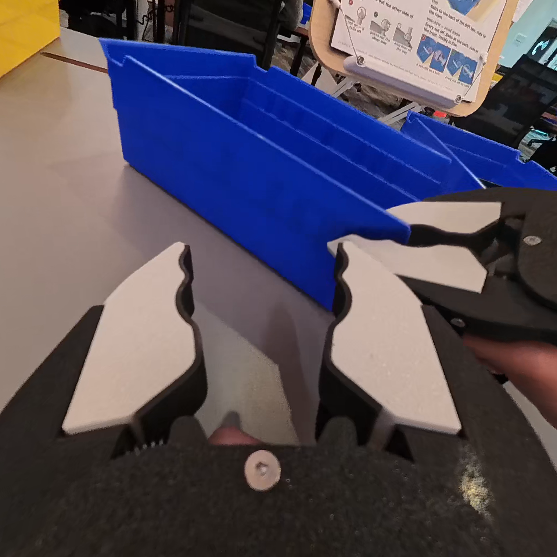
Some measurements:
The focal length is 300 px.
Which sits in front relative to the camera, the spot at pixel <289, 60> or the spot at pixel <156, 404>?
Answer: Should be the spot at pixel <156, 404>.
Which sits in front relative to the camera, the spot at pixel <40, 88> or the spot at pixel <279, 3>?
Answer: Should be the spot at pixel <40, 88>.
Which sits in front relative to the camera, the spot at pixel <61, 123> or the spot at pixel <279, 502>?
Answer: Should be the spot at pixel <279, 502>.
